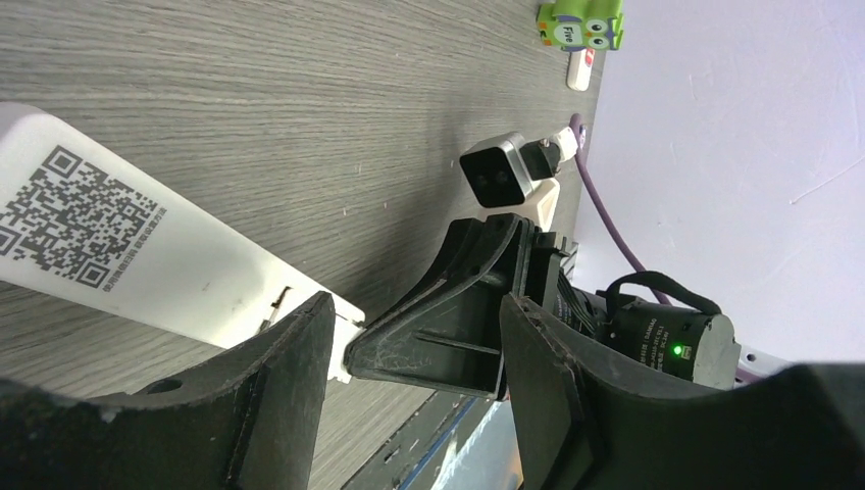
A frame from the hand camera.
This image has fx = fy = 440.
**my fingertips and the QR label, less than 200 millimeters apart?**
Yes

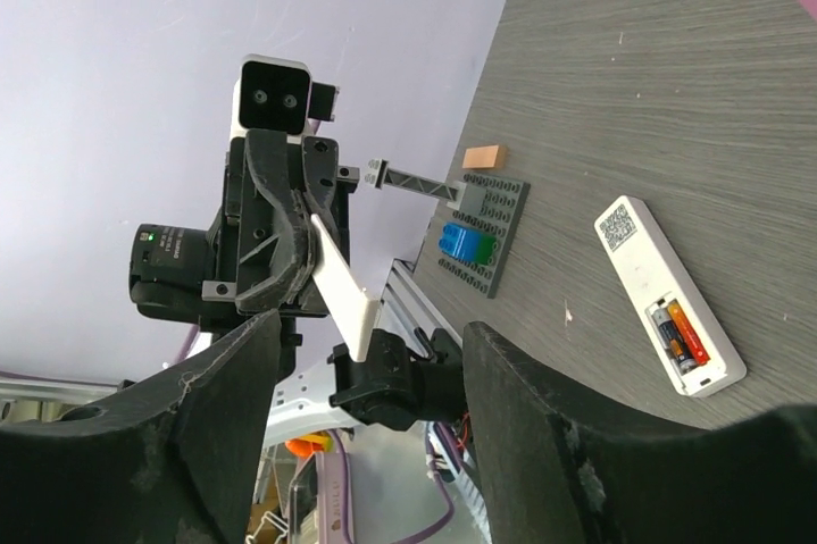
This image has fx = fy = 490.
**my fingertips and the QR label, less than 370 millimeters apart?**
Yes

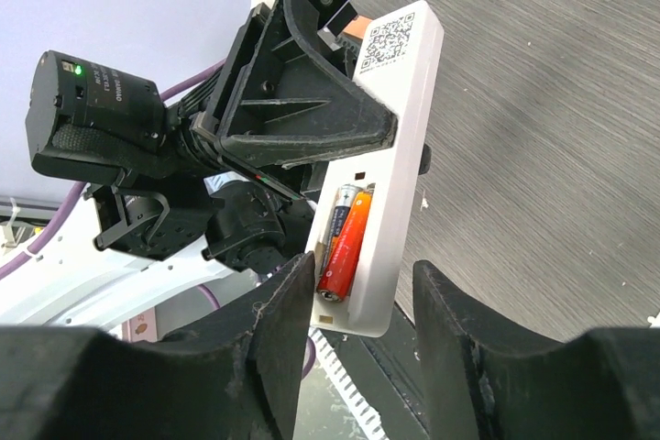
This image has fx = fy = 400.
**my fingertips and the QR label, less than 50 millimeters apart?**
No

